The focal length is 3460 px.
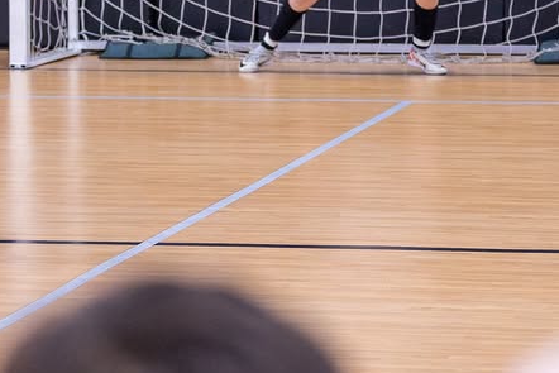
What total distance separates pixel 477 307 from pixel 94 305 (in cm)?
586

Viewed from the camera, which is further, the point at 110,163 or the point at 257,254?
the point at 110,163

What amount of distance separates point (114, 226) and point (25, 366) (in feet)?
26.0

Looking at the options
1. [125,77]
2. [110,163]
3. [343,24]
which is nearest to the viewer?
[110,163]

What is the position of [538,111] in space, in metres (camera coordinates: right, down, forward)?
(1.14, -0.33, 15.31)

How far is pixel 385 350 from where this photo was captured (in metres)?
6.51

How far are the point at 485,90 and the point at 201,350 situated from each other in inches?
627

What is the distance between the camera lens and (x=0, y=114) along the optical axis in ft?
49.1

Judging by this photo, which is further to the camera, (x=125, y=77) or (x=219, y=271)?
(x=125, y=77)

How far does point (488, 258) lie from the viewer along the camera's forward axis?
27.9ft

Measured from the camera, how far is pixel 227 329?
1431 mm

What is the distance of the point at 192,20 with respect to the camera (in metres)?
22.4

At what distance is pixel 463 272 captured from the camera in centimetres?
813

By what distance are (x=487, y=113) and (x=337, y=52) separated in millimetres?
6706

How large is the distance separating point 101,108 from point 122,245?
674cm

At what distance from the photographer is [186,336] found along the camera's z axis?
1.43 m

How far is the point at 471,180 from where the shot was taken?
1115 cm

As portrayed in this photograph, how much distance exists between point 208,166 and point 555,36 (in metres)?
10.0

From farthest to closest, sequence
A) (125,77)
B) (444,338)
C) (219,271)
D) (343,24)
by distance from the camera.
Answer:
(343,24) > (125,77) > (219,271) > (444,338)

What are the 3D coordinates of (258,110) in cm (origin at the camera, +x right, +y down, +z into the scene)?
(-9, -34, 1538)

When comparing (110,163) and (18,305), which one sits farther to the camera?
(110,163)

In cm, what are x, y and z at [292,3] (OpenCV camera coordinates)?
(7, -102, 1919)

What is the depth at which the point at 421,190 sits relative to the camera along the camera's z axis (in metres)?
10.7
